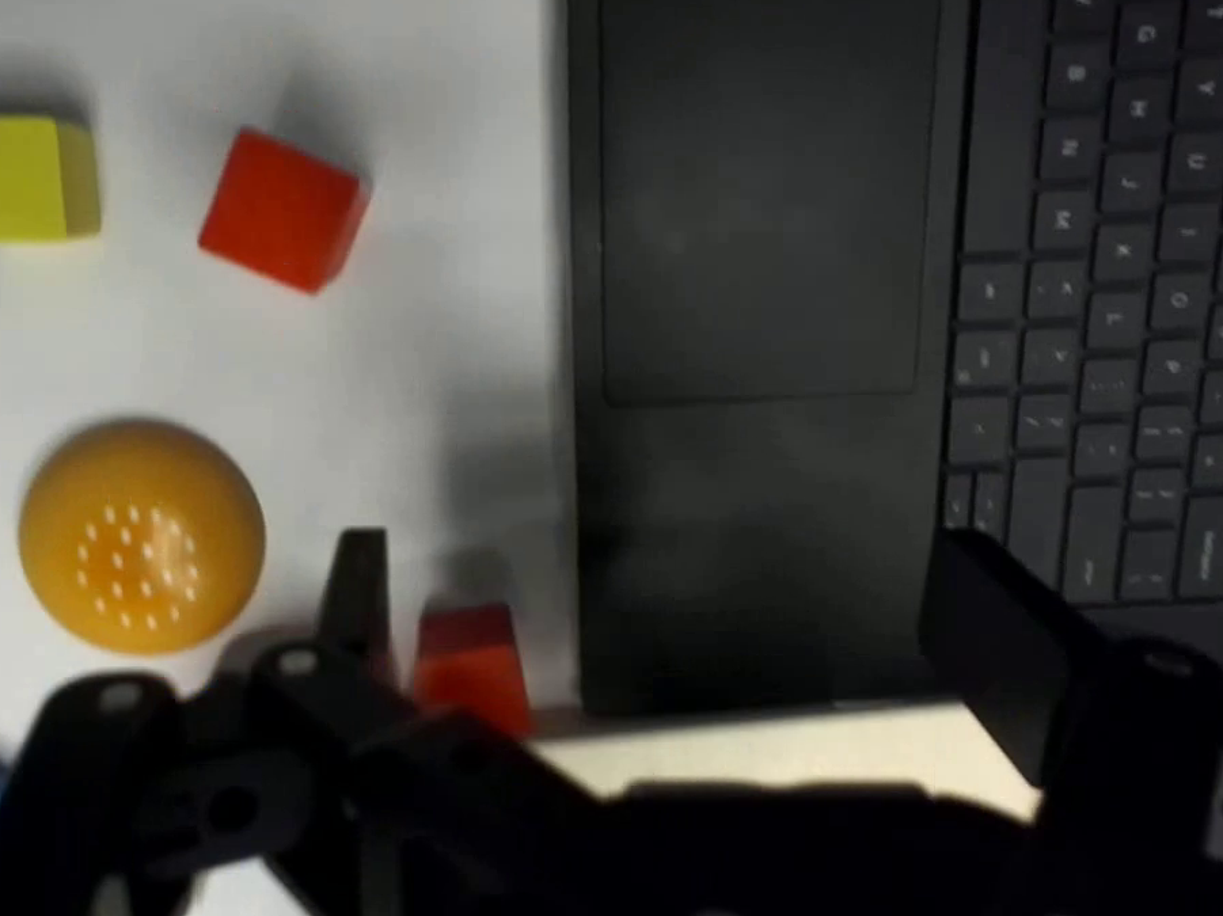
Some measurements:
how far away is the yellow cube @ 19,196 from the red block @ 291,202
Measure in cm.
~7.6 cm.
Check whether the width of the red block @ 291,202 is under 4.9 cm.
Yep.
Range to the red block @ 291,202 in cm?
~22.0 cm.
